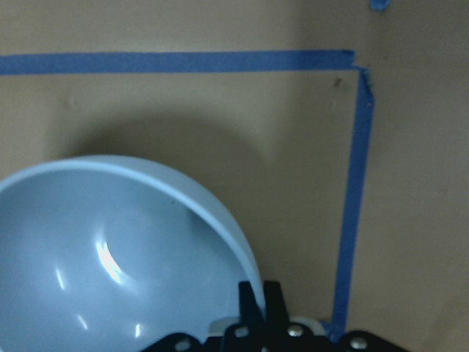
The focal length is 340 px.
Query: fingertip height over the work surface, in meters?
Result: 0.048 m
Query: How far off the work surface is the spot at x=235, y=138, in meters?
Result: 0.000 m
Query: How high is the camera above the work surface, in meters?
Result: 0.183 m
